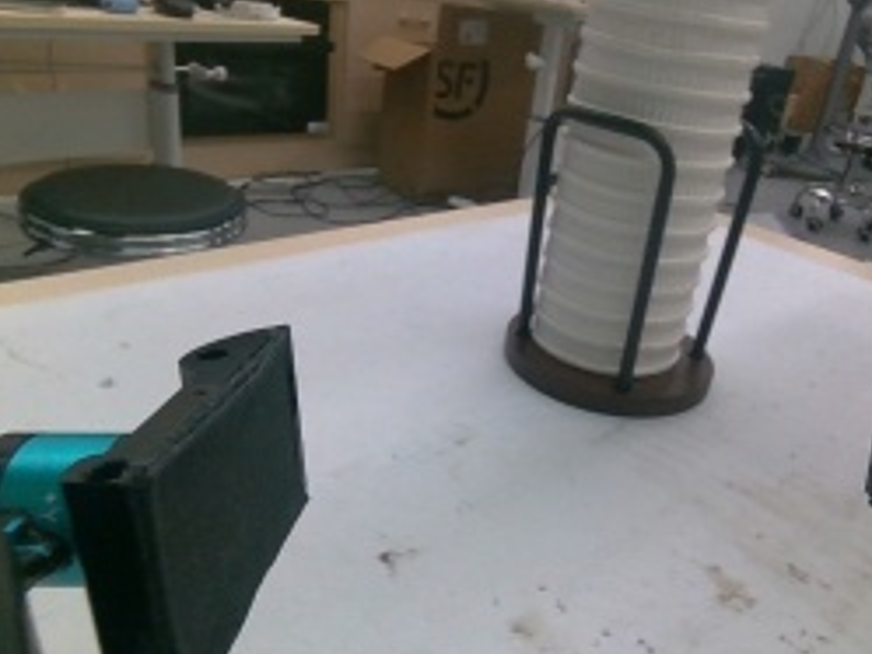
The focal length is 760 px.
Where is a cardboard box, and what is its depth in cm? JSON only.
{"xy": [460, 82], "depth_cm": 255.4}
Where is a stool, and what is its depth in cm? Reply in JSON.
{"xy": [127, 211], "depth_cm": 109.0}
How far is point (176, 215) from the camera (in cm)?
110.3
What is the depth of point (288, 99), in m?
2.666
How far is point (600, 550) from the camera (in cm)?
26.9
